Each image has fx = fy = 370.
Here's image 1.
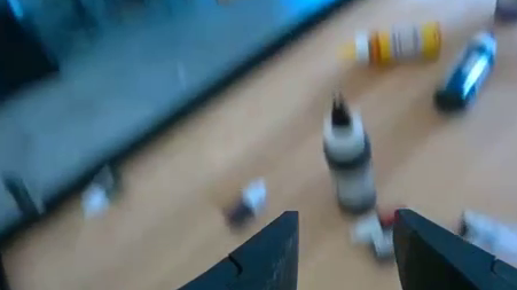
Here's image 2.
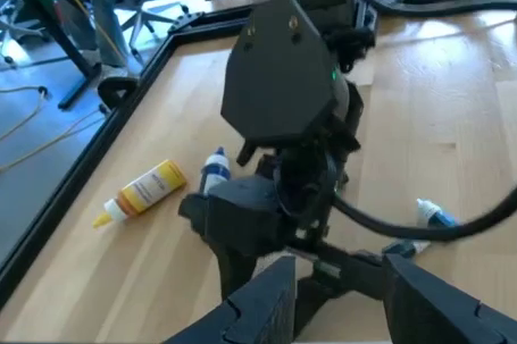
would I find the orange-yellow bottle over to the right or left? left
